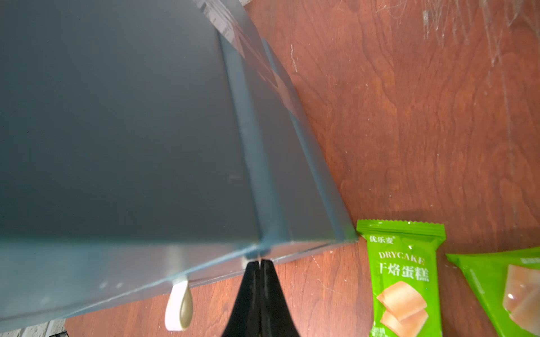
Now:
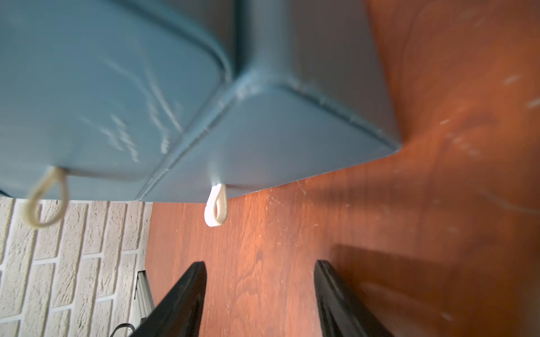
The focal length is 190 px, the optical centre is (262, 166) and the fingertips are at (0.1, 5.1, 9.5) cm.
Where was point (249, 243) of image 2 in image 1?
[217, 299]
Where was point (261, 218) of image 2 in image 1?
[228, 282]
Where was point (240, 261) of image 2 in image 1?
[209, 313]
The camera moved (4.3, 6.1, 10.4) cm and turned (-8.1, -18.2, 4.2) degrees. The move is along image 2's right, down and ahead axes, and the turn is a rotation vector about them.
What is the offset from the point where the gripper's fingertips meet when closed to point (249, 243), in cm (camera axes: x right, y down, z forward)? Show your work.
Same point in image 1: (217, 299)
Lens distortion: small
Without the rotation = (217, 299) rotated by (8.1, 18.2, -4.2) degrees = (287, 261)
Shift in x = 287 - 249 = 38 px
Pixels from centre = 287 - 262 = 25 px
Depth = (focal length × move right - pixels from centre × move ahead) / shift = (190 × 4.3 - 25 × 10.4) / 38 = (817 - 260) / 38 = 557 / 38 = 14.7 cm
Right of the camera ≈ -1.0 cm
Down from the camera ≈ 5.6 cm
From the fingertips = (right, down, depth) - fingertips = (-1.0, 5.6, 14.7) - (0.1, 5.1, 9.5) = (-1.1, 0.5, 5.2) cm
Is that point where the fingertips would close? no
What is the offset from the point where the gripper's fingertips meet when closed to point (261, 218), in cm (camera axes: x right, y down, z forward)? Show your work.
Same point in image 1: (228, 282)
Lens distortion: small
Without the rotation = (228, 282) rotated by (8.1, 18.2, -4.2) degrees = (296, 248)
Shift in x = 296 - 261 = 35 px
Pixels from centre = 296 - 262 = 34 px
Depth = (focal length × move right - pixels from centre × move ahead) / shift = (190 × 4.3 - 34 × 10.4) / 35 = (817 - 353.6) / 35 = 463.4 / 35 = 13.2 cm
Right of the camera ≈ -0.1 cm
Down from the camera ≈ 3.4 cm
From the fingertips = (right, down, depth) - fingertips = (-0.1, 3.4, 13.2) - (0.1, 5.1, 9.5) = (-0.2, -1.7, 3.7) cm
Is that point where the fingertips would close? no
